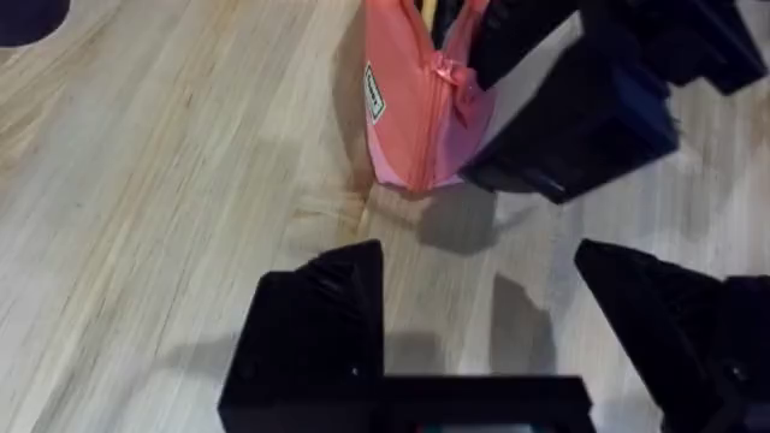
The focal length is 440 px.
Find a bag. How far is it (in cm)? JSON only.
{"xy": [428, 106], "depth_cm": 25.1}
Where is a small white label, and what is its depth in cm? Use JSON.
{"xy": [375, 102], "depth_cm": 29.7}
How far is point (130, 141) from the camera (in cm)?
30.3
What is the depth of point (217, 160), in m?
0.307
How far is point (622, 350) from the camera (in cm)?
30.1
